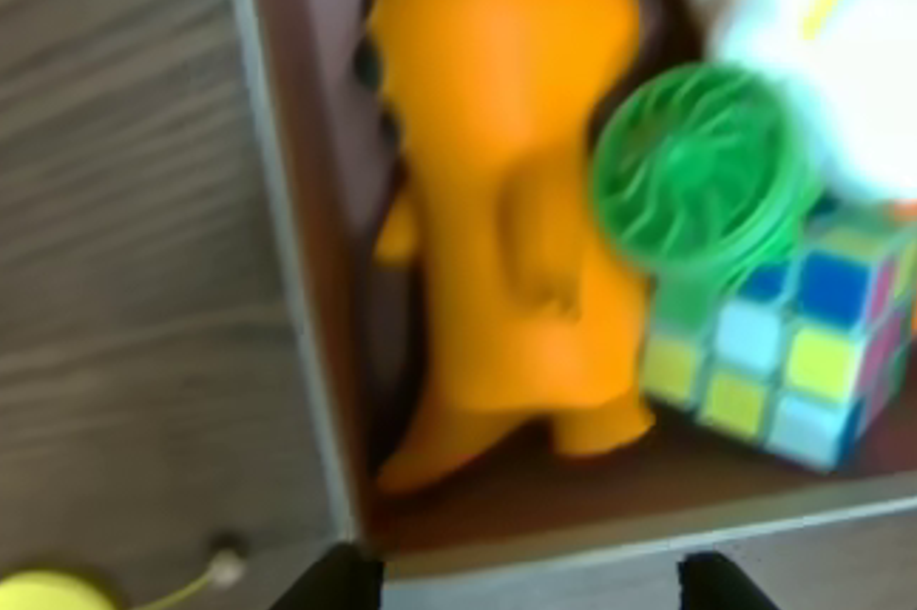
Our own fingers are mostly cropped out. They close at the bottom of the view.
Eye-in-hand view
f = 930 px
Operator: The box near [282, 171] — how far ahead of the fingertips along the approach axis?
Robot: 0.101 m
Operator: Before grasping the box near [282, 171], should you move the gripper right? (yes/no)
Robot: no
